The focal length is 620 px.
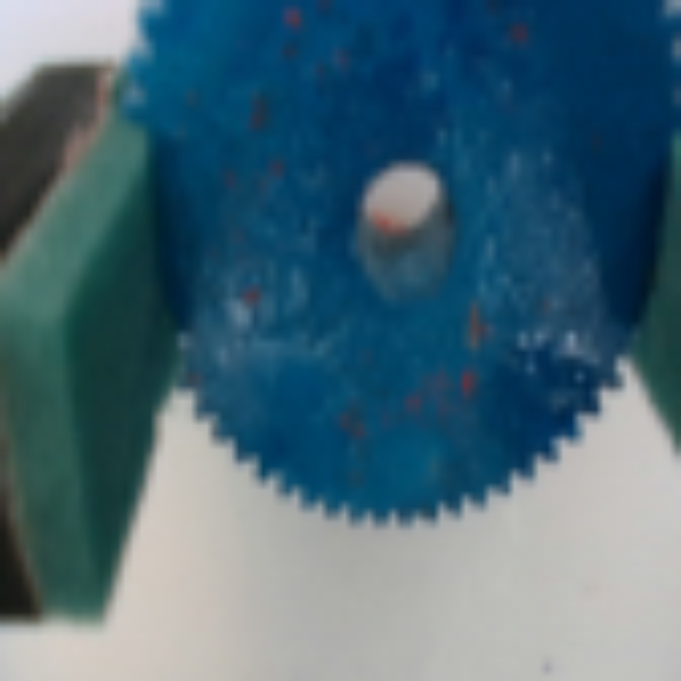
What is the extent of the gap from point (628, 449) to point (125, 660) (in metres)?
0.314

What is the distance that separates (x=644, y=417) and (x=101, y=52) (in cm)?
33.0

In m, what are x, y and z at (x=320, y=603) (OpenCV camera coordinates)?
(-0.013, 0.146, 0.325)

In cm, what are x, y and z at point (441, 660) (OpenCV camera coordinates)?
(5.8, 18.8, 33.5)

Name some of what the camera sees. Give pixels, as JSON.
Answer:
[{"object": "blue gear", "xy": [360, 304]}]

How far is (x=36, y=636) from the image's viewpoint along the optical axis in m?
0.327

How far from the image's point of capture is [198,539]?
31.2 cm

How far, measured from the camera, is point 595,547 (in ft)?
1.071

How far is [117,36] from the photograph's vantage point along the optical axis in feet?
0.854

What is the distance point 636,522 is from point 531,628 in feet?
0.289

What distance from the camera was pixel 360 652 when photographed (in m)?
0.332

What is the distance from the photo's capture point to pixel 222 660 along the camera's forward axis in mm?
330

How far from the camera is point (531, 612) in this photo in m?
0.334

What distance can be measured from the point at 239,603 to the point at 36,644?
13.3 centimetres

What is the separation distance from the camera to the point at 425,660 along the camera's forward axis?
33.4cm
